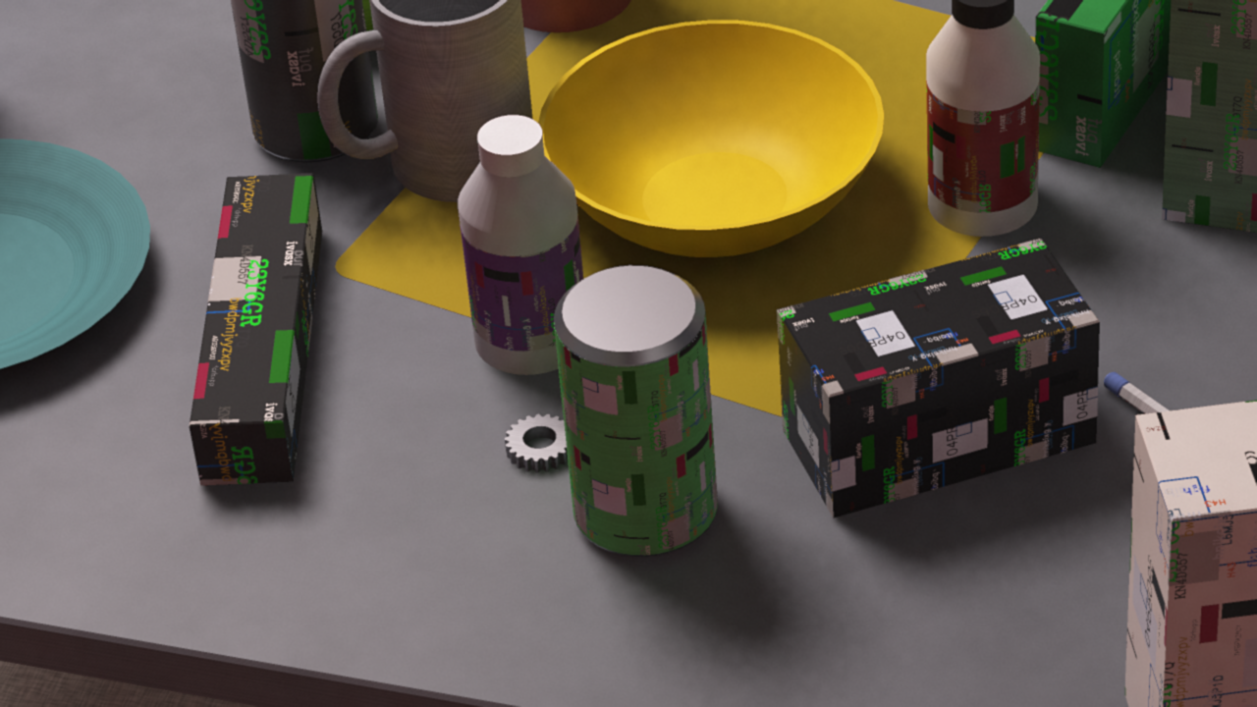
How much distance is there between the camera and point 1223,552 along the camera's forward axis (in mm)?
1377

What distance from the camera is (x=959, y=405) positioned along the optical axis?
1591 mm

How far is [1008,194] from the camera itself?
68.53 inches

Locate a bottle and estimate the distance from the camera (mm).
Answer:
[518, 246], 1647 mm

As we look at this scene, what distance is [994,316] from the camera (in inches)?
62.74

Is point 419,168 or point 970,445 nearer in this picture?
point 970,445

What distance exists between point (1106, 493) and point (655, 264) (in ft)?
0.89

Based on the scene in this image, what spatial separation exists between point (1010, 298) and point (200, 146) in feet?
1.56

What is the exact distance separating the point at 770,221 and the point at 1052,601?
0.25m

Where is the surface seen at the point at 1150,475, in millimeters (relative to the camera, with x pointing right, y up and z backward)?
(205, -48, -1395)

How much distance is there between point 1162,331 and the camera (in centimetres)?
169.3

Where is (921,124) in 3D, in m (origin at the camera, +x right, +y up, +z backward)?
(0.151, 0.118, -1.828)

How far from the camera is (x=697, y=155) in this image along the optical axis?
1.81 m

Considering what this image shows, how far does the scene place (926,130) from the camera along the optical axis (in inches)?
71.79

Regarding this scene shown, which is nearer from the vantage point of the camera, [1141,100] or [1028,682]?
[1028,682]

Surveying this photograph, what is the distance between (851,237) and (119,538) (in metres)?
0.40

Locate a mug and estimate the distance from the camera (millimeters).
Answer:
(434,86), 1756 millimeters

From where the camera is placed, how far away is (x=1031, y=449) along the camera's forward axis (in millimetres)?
1623

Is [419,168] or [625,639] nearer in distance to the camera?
[625,639]
